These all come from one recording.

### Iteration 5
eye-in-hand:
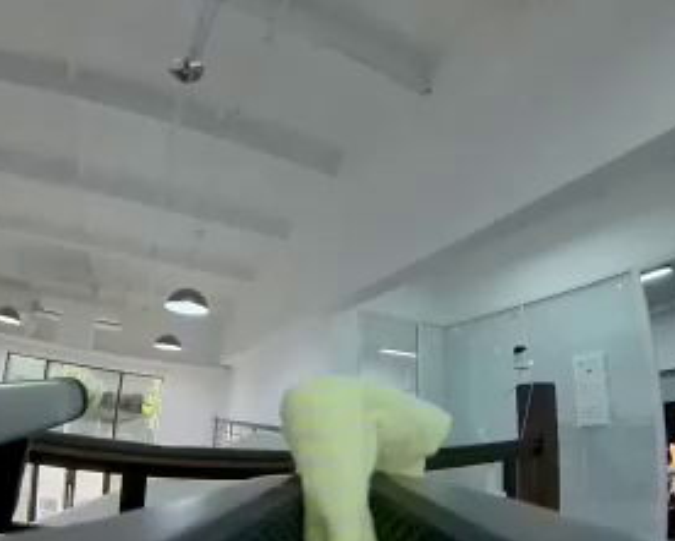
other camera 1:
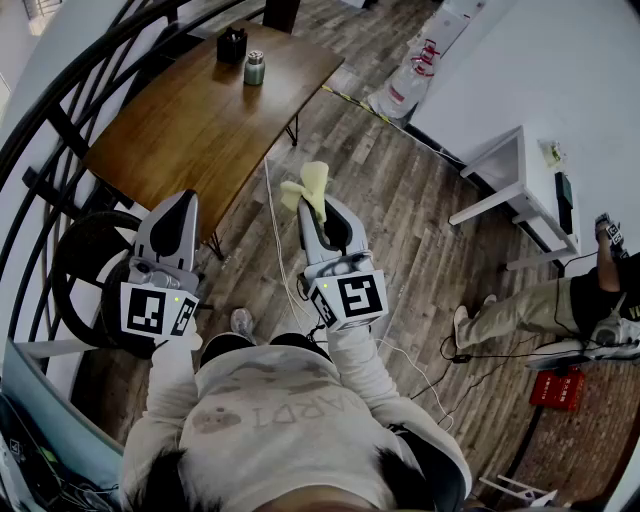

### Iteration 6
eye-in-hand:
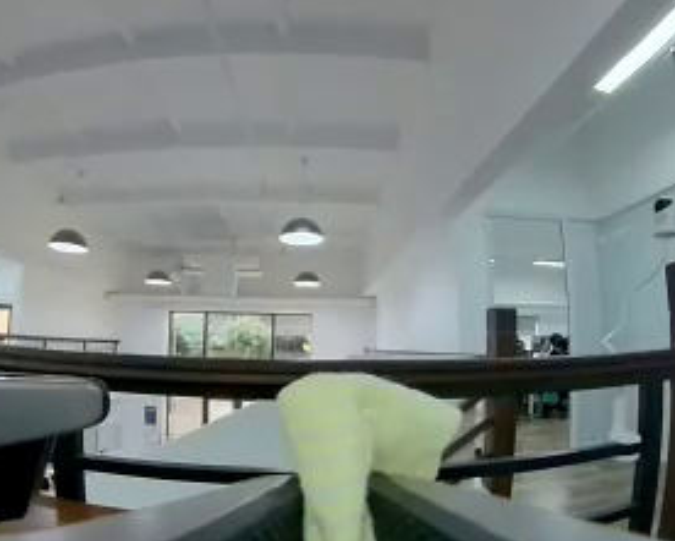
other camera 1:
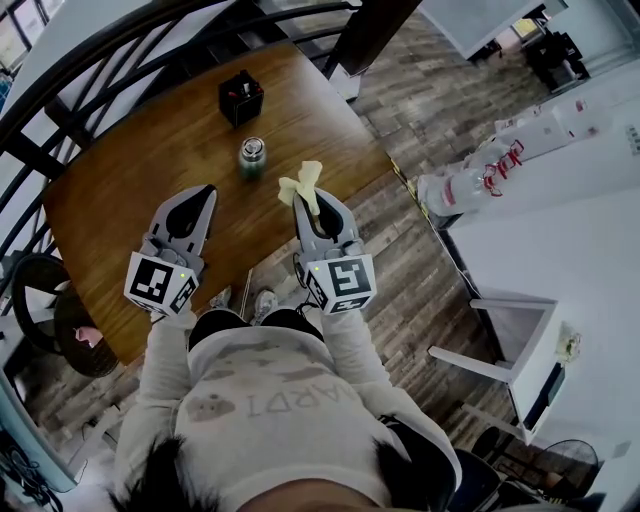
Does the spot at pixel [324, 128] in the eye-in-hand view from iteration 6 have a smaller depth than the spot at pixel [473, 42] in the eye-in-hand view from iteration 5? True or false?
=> false
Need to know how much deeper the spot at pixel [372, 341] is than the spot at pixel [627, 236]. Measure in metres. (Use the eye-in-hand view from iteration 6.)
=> 3.14
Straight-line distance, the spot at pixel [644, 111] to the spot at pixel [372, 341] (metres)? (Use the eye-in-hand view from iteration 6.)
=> 5.10
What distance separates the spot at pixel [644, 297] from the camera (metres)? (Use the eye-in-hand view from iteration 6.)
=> 3.04
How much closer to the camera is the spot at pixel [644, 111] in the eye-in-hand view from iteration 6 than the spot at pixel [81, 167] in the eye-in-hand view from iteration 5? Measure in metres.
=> 1.35
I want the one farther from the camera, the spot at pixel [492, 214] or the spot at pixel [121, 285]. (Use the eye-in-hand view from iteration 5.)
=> spot at pixel [121, 285]
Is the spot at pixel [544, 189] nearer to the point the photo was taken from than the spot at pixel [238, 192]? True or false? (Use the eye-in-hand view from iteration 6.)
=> true
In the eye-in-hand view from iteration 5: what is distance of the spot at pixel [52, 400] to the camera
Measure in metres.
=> 0.17
